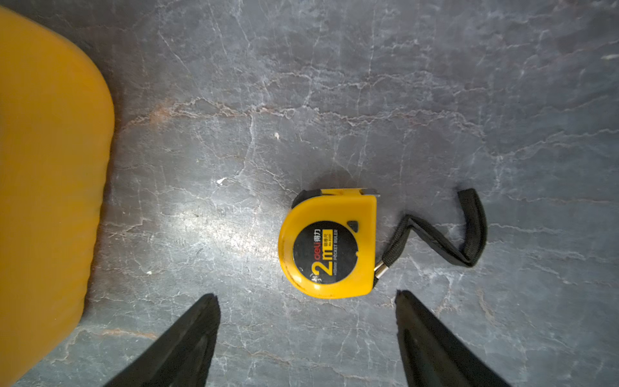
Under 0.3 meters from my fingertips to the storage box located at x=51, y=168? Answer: Yes
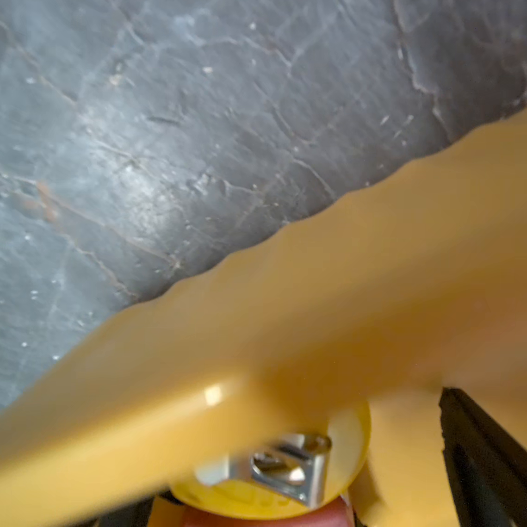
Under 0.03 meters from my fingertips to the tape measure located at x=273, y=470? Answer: Yes
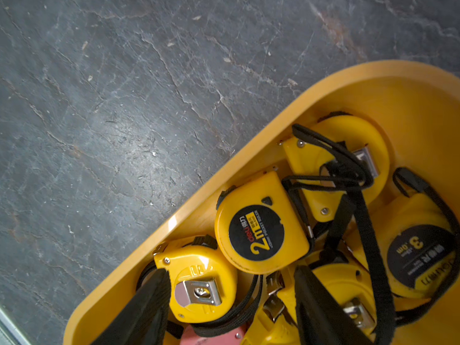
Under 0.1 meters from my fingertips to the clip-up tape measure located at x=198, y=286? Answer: Yes
